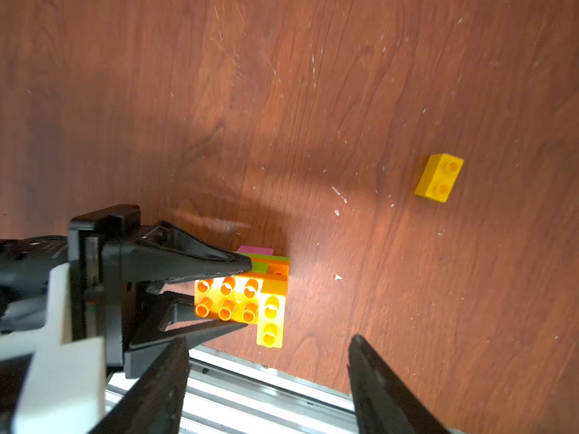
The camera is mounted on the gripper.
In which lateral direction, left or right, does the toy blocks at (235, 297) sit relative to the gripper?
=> Left.
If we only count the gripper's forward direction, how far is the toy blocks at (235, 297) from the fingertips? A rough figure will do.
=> 6 cm.
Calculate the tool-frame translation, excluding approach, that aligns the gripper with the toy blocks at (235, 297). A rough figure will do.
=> 2 cm left; 3 cm down.
